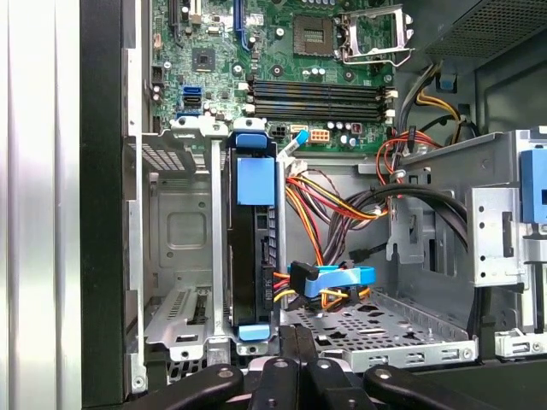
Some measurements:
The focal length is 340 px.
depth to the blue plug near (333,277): 0.167 meters.
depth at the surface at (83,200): 0.159 meters.
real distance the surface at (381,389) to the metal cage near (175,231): 0.267 meters.
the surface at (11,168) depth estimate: 0.313 meters.
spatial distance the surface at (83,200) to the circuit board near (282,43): 0.265 meters.
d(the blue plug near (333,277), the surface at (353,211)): 0.123 meters.
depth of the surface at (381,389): 0.100 meters.
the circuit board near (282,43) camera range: 0.342 meters.
